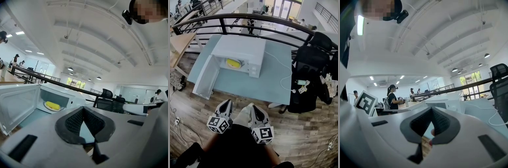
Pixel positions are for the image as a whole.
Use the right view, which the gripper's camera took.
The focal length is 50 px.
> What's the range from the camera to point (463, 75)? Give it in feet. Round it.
Approx. 15 feet
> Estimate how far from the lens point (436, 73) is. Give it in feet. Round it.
Approx. 15 feet
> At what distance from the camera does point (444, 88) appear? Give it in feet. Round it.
Approx. 15 feet
